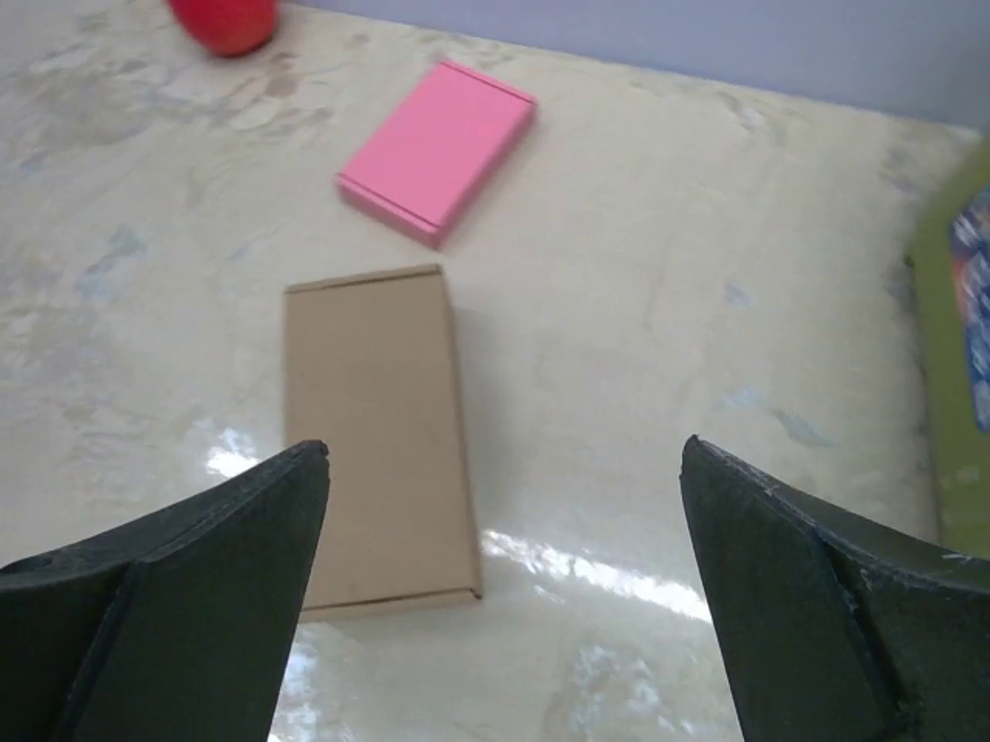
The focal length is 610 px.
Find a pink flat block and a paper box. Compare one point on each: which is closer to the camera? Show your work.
Pink flat block: pixel (438, 147), depth ≈ 40.9 cm
Paper box: pixel (379, 433), depth ≈ 31.3 cm
Compare the depths: 31.3 < 40.9
Closer: paper box
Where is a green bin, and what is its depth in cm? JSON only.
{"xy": [944, 388], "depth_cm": 32.6}
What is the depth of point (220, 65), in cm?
47.6
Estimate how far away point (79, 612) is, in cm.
6.3
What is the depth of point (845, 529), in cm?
8.8
